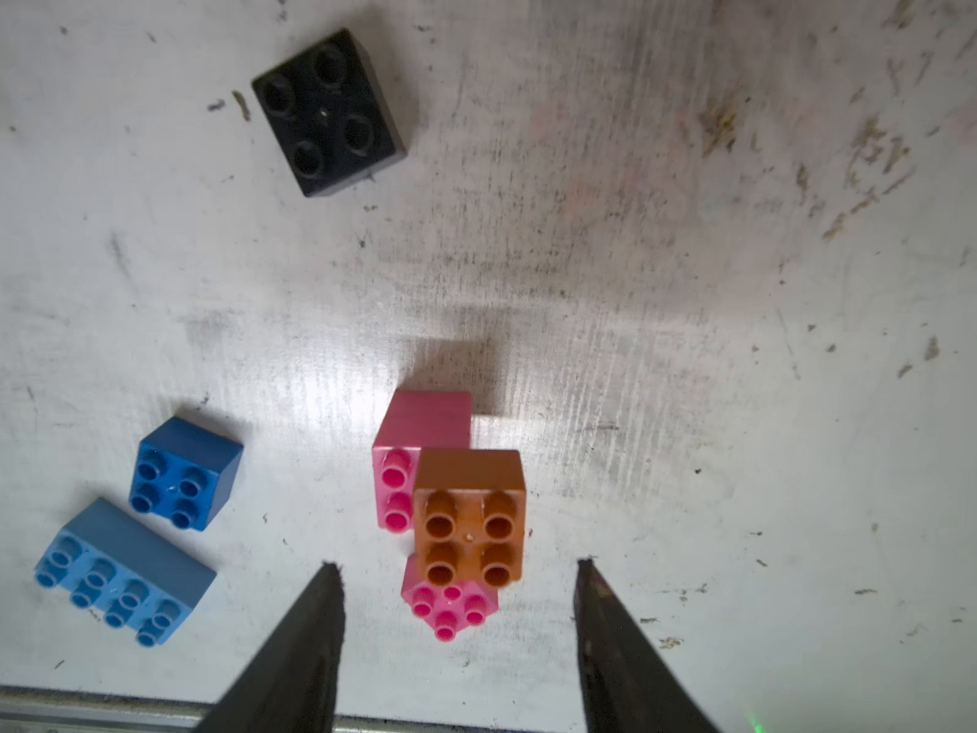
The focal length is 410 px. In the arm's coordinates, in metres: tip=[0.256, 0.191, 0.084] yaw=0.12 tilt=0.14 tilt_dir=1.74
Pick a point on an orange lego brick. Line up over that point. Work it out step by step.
Orange lego brick: at (468, 484)
Spot straight below the gripper: (463, 524)
Offset right in the image ≈ 0.001 m
Offset up in the image ≈ 0.011 m
Image right, in the arm's axes = (cos(yaw), sin(yaw)) = (cos(0.12), sin(0.12)) = (0.993, 0.120)
Image up, in the arm's axes = (-sin(yaw), cos(yaw)) = (-0.120, 0.993)
Move = offset right × image right + offset up × image up = 0.001 × (0.993, 0.120) + 0.011 × (-0.120, 0.993) = (0.000, 0.011) m
New position = tip + move = (0.256, 0.191) + (0.000, 0.011) = (0.256, 0.202) m
Distance to move = √(0.000² + 0.011²) = 0.011 m
Lined up before the move (within 0.02 m)? 0.011 < 0.02, so yes
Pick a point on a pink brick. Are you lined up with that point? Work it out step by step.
Pink brick: at (456, 606)
Spot straight below the gripper: (463, 524)
Offset right in the image ≈ -0.003 m
Offset up in the image ≈ -0.074 m
Image right, in the arm's axes = (cos(yaw), sin(yaw)) = (cos(0.12), sin(0.12)) = (0.993, 0.120)
Image up, in the arm's axes = (-sin(yaw), cos(yaw)) = (-0.120, 0.993)
Move = offset right × image right + offset up × image up = -0.003 × (0.993, 0.120) + (-0.074) × (-0.120, 0.993) = (0.006, -0.074) m
New position = tip + move = (0.256, 0.191) + (0.006, -0.074) = (0.262, 0.117) m
Distance to move = √(0.006² + (-0.074)²) = 0.074 m
Lined up (within 0.02 m)? 0.074 ≥ 0.02, so no
